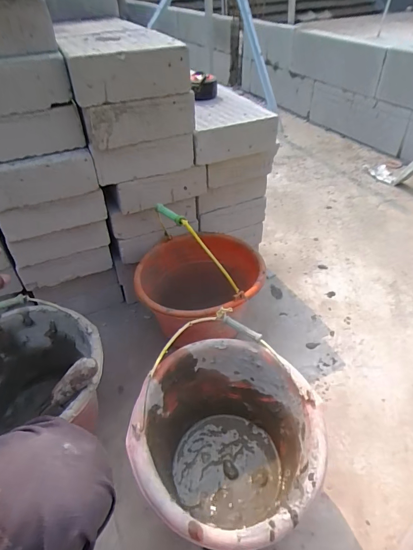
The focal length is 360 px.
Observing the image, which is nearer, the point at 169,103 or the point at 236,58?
the point at 169,103

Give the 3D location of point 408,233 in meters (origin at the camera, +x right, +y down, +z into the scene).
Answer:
(0.684, -0.141, 1.219)

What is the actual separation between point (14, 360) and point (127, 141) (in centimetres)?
49.7

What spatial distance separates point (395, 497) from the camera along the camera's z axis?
61.7 cm

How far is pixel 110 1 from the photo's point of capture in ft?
3.04

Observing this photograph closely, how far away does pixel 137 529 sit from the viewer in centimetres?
59.5

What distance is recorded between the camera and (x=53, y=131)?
63.1cm

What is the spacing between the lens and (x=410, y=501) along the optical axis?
611 mm

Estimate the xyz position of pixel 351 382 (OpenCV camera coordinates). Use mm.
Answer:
(317, 234, 785)

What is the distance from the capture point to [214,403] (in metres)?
0.70

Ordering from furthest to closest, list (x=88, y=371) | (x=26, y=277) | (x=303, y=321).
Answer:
(x=303, y=321) → (x=26, y=277) → (x=88, y=371)

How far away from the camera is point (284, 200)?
4.594 ft

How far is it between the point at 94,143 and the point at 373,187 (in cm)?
121.5

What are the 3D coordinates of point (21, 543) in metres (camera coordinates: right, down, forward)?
(-0.135, 0.196, 0.263)

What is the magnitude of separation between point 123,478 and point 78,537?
410 millimetres

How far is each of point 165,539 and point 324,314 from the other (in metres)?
0.61

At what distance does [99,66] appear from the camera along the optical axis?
56.2cm

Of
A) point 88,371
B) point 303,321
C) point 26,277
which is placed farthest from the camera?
point 303,321

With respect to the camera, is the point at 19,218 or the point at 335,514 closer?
the point at 335,514

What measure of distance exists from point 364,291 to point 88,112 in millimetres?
820

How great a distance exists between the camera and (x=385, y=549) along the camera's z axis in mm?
566

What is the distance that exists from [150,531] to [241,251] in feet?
1.84

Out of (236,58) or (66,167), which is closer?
(66,167)
